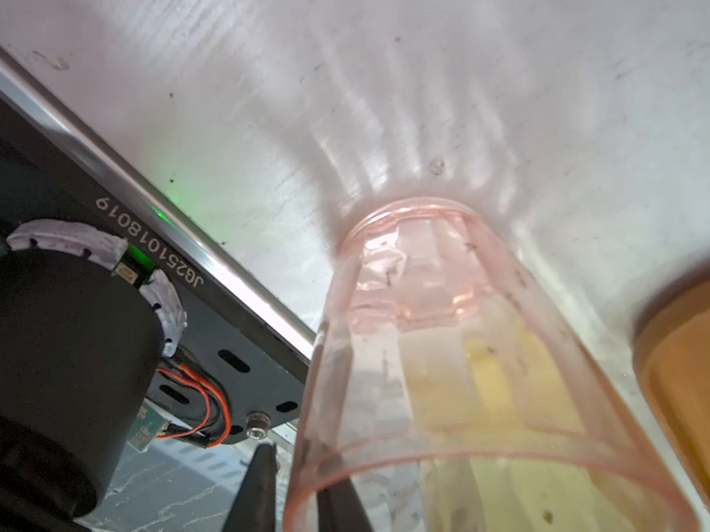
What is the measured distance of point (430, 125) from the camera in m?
0.111

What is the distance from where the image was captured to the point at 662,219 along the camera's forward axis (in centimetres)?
13.2

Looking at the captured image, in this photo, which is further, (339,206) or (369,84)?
(339,206)

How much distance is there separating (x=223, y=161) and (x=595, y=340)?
0.485 ft

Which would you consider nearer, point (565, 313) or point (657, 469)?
point (657, 469)

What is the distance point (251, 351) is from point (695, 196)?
147 millimetres

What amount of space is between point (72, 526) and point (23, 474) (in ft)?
0.071

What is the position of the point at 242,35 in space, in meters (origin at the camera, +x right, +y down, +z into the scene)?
(-0.029, -0.054, 0.094)

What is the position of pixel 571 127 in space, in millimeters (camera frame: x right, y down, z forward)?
(56, -35, 114)

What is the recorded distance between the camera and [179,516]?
0.274m

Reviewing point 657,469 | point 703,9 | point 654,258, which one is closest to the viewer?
point 657,469

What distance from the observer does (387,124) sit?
4.35 inches

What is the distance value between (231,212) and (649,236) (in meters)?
0.130

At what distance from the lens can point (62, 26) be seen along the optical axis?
89mm

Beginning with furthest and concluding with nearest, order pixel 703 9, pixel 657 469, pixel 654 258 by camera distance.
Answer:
pixel 654 258 > pixel 703 9 > pixel 657 469

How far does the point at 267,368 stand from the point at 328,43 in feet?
0.379

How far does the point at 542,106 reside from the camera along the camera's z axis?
110 millimetres

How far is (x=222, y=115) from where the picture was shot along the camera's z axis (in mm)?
106

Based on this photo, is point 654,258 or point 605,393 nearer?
point 605,393

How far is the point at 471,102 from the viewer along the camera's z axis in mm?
108

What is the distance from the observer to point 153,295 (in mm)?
127

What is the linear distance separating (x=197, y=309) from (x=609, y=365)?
0.160 m

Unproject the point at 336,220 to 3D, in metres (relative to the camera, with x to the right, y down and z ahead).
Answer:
(-0.007, -0.014, 0.130)
